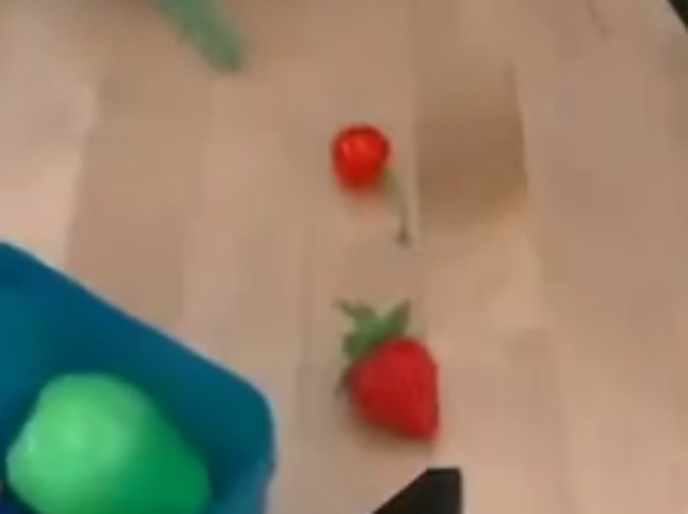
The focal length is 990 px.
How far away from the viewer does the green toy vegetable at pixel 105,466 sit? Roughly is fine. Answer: Approx. 29 cm
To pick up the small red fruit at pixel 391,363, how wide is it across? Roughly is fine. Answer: Approx. 3 cm
